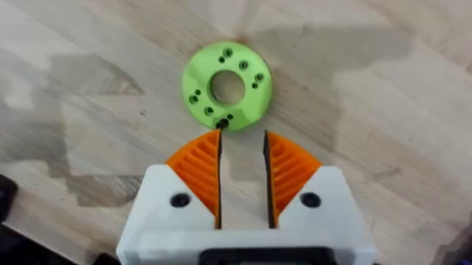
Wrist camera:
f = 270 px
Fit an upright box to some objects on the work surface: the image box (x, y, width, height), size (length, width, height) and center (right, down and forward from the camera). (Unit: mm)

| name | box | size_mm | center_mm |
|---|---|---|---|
| green round disc | [182, 42, 90, 88] | [84, 80, 21] | [-8, -46, 265] |

